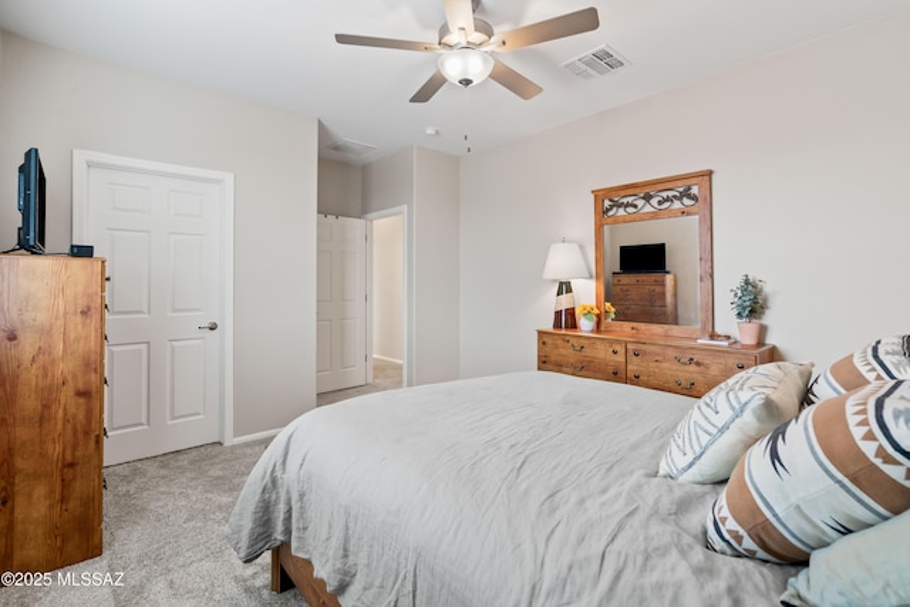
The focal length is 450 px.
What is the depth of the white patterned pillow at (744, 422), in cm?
110.4
